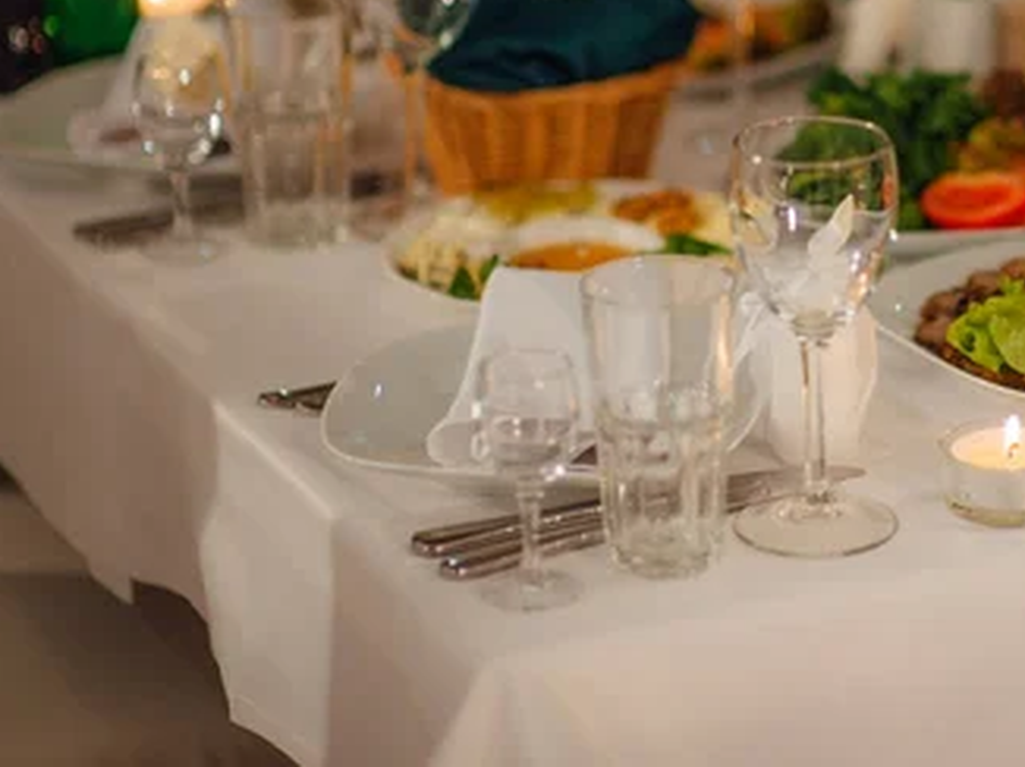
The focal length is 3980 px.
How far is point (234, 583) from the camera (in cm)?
177.4
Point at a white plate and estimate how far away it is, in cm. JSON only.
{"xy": [951, 275], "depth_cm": 191.1}
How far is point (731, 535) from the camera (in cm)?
165.2
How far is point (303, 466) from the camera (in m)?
1.720
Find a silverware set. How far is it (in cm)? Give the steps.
Location: (573, 526)
Edge pixels: (410, 551), (856, 469)
Size in the image = √((856 - 410)² + (551 - 469)²) = 453 px
True size ≈ 18.7 cm
Distance = focal length · true size / size in the image = 3980 · 18.7 / 453 = 164.3 cm
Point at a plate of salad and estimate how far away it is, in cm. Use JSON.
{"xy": [1007, 312], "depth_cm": 179.2}
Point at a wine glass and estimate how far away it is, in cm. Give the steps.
Location: (815, 293)
Edge pixels: (812, 117), (815, 554)
Size in the image = √((815 - 812)² + (554 - 117)²) = 437 px
True size ≈ 18.1 cm
Distance = focal length · true size / size in the image = 3980 · 18.1 / 437 = 164.8 cm
